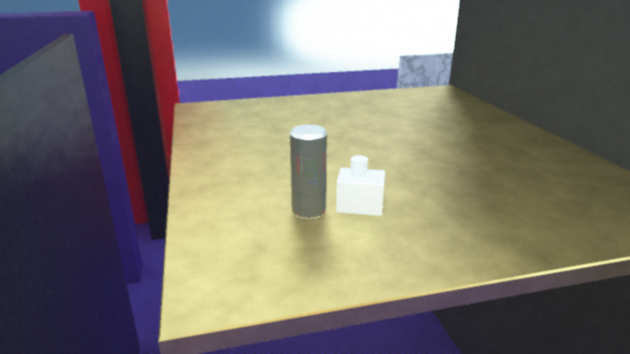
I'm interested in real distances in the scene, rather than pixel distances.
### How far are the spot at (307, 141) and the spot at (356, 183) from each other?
107 mm

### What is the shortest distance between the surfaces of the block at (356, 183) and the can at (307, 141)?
15 mm

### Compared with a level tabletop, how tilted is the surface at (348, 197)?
90°

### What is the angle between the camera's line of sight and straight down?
65°

